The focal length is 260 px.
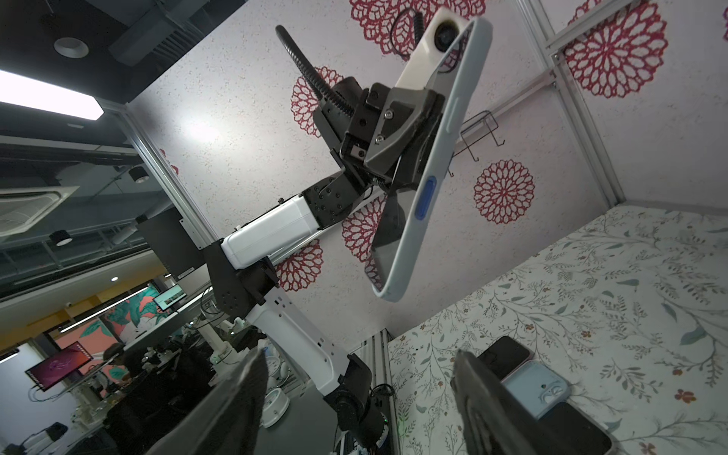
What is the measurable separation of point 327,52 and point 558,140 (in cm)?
67.2

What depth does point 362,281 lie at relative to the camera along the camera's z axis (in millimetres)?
783

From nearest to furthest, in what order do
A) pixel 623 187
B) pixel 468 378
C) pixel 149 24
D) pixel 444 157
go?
pixel 468 378 → pixel 444 157 → pixel 623 187 → pixel 149 24

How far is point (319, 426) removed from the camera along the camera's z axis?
607 millimetres

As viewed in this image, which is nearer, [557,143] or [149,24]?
[557,143]

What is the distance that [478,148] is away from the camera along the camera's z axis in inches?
27.97

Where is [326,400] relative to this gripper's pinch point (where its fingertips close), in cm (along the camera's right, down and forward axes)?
(-6.1, 24.4, 35.2)

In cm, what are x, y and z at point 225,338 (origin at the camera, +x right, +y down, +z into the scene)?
(-66.6, 53.8, 124.0)

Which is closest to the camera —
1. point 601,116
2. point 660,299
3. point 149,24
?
point 660,299

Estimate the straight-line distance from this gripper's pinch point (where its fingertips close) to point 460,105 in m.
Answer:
0.119

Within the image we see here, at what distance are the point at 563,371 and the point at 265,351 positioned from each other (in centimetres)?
101.7

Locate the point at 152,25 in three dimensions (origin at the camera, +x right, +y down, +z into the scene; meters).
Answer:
(-1.735, -1.519, 2.100)

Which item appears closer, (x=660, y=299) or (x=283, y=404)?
(x=660, y=299)

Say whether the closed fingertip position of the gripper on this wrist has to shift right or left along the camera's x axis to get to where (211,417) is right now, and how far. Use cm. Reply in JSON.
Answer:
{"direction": "left", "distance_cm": 3.7}

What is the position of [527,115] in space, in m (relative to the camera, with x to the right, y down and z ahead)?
(0.451, -0.271, 0.692)

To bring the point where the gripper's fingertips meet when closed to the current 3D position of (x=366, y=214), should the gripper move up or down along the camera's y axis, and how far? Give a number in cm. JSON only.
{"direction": "up", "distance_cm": 6.9}

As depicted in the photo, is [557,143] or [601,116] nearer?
[601,116]

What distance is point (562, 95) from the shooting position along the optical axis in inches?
26.24

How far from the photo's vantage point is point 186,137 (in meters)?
0.729

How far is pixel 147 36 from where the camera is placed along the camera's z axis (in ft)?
7.019

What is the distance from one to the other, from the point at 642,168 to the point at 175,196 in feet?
3.990

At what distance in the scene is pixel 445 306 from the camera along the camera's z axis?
0.787 m

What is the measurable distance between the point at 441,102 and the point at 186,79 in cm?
82.6

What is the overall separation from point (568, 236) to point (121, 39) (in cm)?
327.1

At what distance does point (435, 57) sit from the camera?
22.3 cm

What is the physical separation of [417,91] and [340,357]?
43.6 centimetres

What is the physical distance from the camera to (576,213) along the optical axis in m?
0.731
